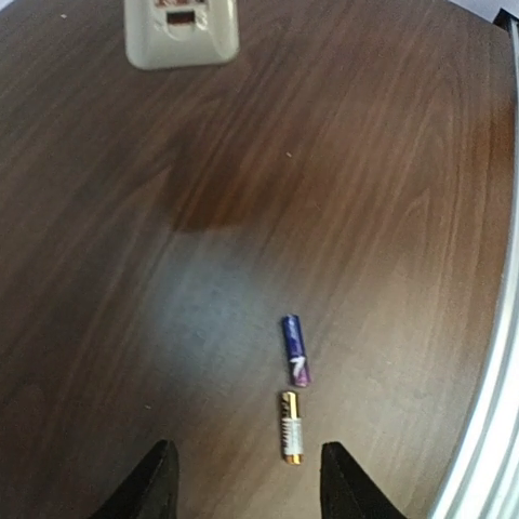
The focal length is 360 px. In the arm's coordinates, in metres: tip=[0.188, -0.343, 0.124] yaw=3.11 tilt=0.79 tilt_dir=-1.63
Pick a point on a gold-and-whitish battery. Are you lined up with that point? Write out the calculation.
Gold-and-whitish battery: pixel (292, 438)
Where the gripper would land if lowered straight down: (244, 431)
Offset right in the picture ≈ 0.028 m
Offset up in the picture ≈ -0.005 m
Picture right, in the arm's axes = (cos(yaw), sin(yaw)) = (cos(3.11), sin(3.11)) = (-1.000, 0.032)
Picture up, in the arm's axes = (-sin(yaw), cos(yaw)) = (-0.032, -1.000)
Move = offset right × picture right + offset up × picture up = 0.028 × (-1.000, 0.032) + (-0.005) × (-0.032, -1.000) = (-0.028, 0.006) m
New position = tip + move = (0.188, -0.343) + (-0.028, 0.006) = (0.160, -0.337) m
Distance to move = √((-0.028)² + 0.006²) = 0.029 m
Lined up (within 0.02 m)? 0.029 ≥ 0.02, so no
